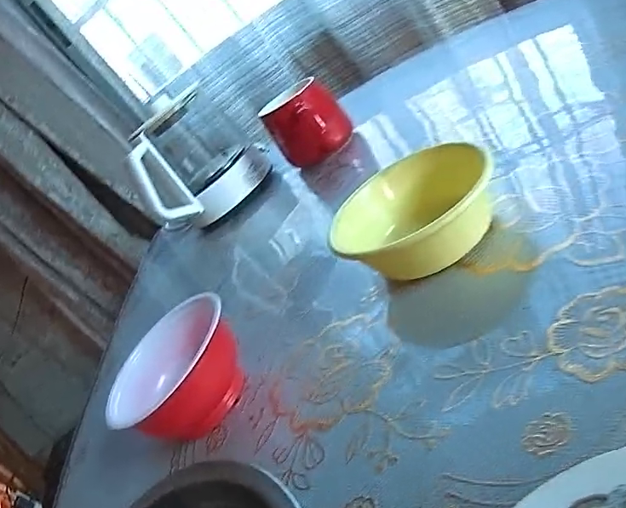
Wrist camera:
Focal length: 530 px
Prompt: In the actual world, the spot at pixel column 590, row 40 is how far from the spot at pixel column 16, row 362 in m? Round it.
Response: 1.67 meters.

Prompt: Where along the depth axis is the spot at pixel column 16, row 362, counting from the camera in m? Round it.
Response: 1.47 meters.

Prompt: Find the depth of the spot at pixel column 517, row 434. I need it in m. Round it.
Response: 0.19 meters.

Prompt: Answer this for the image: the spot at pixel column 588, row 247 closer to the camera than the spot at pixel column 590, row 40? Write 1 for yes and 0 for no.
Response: 1

